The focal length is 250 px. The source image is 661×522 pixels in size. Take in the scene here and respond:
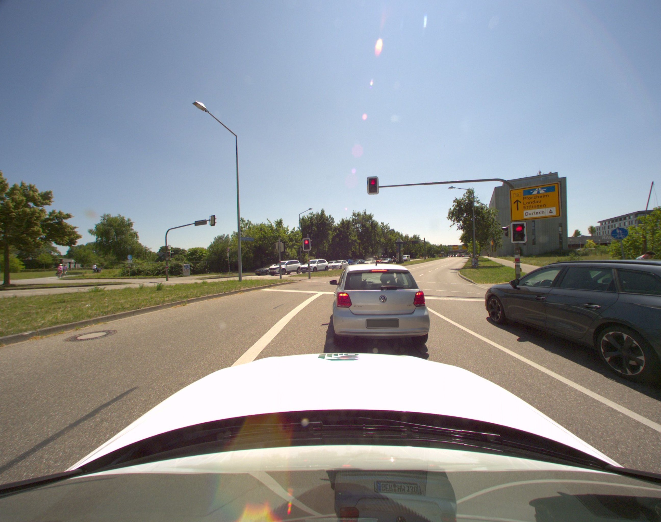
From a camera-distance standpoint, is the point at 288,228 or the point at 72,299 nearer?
the point at 72,299

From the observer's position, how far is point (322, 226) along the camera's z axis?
48522 mm

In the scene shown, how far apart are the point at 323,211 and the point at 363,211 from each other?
20.0 meters

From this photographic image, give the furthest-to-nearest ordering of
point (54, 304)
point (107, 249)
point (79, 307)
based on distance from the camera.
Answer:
1. point (107, 249)
2. point (54, 304)
3. point (79, 307)

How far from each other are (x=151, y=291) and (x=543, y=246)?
9774cm

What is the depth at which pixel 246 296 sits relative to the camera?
10.8 meters

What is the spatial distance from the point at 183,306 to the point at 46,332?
340cm

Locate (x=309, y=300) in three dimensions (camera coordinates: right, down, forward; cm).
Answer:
(-94, 153, 927)

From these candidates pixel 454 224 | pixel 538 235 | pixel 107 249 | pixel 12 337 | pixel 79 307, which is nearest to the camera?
pixel 12 337

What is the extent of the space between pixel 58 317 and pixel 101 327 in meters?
1.32

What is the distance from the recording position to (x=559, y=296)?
3939 mm

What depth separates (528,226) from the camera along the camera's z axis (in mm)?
78140

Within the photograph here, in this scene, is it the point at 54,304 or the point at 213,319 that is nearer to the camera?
the point at 213,319

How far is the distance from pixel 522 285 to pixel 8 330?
34.6 ft

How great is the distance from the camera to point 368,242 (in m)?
59.7

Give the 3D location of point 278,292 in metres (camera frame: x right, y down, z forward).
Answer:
(-2.70, 1.57, 11.82)

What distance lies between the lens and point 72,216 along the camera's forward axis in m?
25.2

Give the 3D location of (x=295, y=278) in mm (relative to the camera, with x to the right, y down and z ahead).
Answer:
(-3249, 1547, 20152)

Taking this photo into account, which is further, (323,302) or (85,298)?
(85,298)

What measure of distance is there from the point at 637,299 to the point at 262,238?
39372mm

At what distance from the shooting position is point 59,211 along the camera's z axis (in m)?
24.4

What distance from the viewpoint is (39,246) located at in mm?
22263

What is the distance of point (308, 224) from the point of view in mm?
45616
